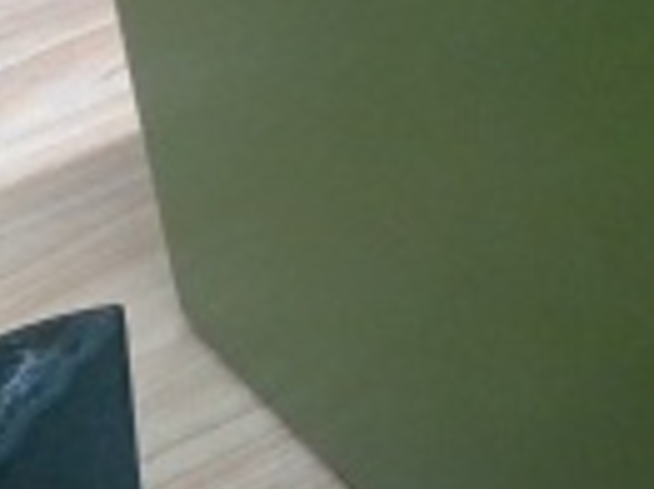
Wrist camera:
farther of the surface at (431, 266) and the surface at (102, 67):
surface at (102, 67)
the surface at (546, 12) depth value (cm):
10
the surface at (406, 461) z-depth (cm):
17
